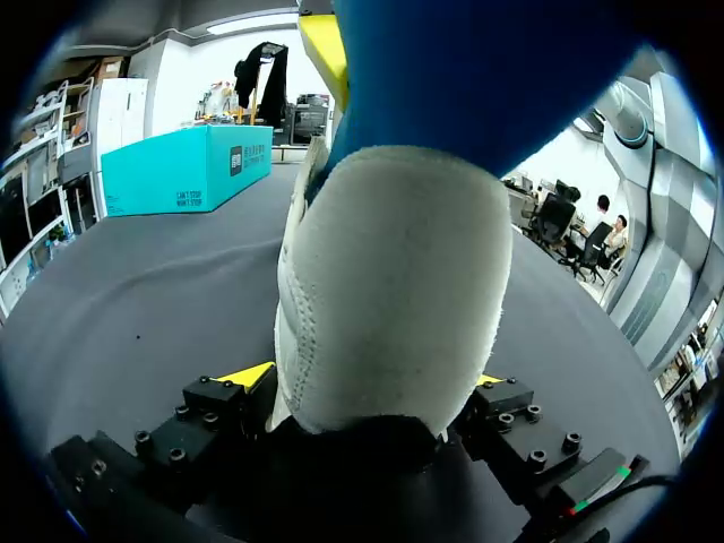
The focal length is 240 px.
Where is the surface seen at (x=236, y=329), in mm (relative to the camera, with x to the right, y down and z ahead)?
(-83, 35, 144)

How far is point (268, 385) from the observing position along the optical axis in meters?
0.087

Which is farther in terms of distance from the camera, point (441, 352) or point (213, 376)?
point (213, 376)

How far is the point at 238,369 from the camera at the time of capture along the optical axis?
0.392ft

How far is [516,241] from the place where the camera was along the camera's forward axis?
42.1cm

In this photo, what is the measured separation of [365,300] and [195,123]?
373.7 centimetres

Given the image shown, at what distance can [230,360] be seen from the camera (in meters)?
0.123

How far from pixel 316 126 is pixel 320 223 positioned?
2.728 meters

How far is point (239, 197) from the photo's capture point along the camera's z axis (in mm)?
387

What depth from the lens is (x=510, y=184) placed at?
2505 mm

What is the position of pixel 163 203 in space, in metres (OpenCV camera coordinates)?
(-0.330, -0.125, 0.287)

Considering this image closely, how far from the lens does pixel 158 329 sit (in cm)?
12.4

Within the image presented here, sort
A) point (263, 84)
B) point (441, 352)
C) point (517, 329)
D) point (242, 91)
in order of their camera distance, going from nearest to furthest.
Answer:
point (441, 352) < point (517, 329) < point (242, 91) < point (263, 84)

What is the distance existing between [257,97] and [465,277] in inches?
106.98

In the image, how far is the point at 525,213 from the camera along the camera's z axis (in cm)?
282.4

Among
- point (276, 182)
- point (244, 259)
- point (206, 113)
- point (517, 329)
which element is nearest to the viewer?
point (517, 329)

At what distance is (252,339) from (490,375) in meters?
0.163

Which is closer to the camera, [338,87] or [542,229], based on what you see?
[338,87]

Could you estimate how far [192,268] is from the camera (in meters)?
0.190

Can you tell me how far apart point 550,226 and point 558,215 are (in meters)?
0.199

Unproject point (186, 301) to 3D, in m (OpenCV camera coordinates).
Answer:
(-0.139, 0.019, 0.154)

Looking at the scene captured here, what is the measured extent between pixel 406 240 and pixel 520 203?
3.695 m

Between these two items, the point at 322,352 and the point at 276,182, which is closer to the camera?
the point at 322,352
